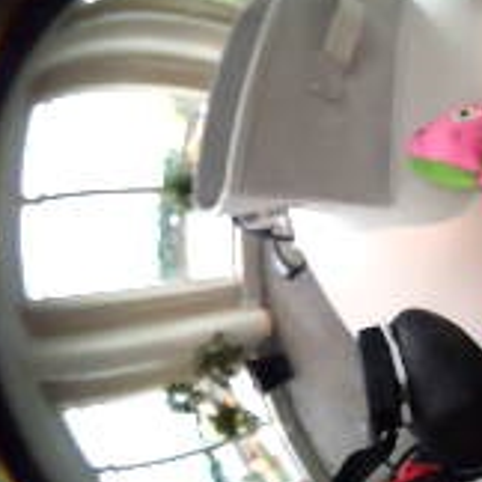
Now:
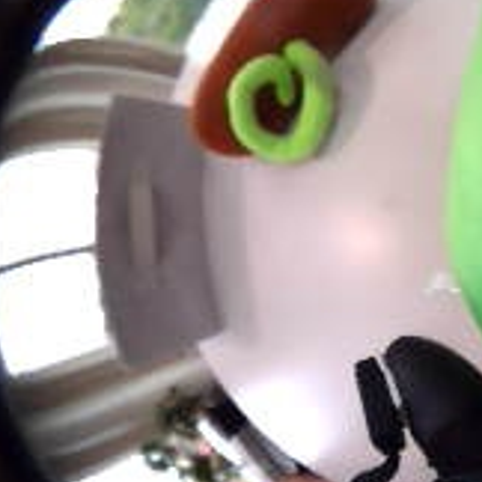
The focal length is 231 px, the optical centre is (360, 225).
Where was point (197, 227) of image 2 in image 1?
[386, 69]
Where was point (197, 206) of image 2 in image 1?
[388, 49]
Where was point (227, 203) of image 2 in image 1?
[453, 33]
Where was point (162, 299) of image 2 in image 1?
[336, 123]
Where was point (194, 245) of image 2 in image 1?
[382, 84]
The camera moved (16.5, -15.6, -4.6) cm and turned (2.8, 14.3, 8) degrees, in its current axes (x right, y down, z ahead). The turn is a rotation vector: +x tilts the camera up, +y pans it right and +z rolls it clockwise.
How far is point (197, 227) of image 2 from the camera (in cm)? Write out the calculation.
Match in image 1: (386, 69)
Lens distortion: too large to triangulate
Depth by eye ≈ 26.4 cm
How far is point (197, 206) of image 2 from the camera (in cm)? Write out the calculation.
Match in image 1: (388, 49)
Lens distortion: too large to triangulate
Depth by eye ≈ 26.4 cm
